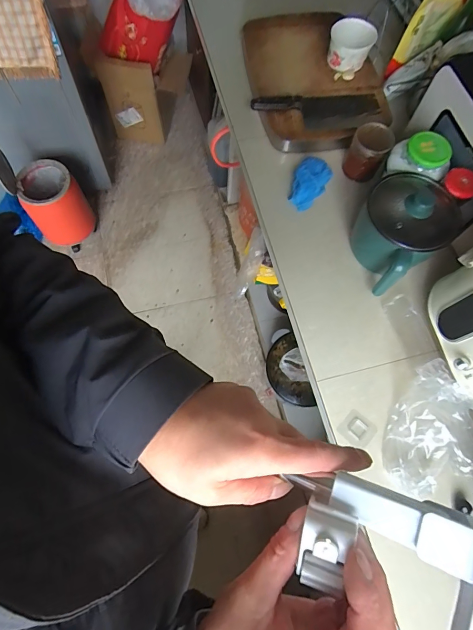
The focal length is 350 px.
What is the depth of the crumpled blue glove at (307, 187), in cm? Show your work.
Endpoints: (325, 161), (291, 204)
Real size: about 12.3 cm
Size in the image = sqrt((325 - 291)^2 + (204 - 161)^2) = 55 px
Distance from the camera = focal length * real size / size in the image = 350 * 12.3 / 55 = 78.3 cm
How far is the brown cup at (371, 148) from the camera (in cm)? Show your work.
Endpoints: (385, 125), (348, 178)
Real size: about 14.5 cm
Size in the image = sqrt((385 - 348)^2 + (178 - 125)^2) = 65 px
Distance from the camera = focal length * real size / size in the image = 350 * 14.5 / 65 = 78.1 cm
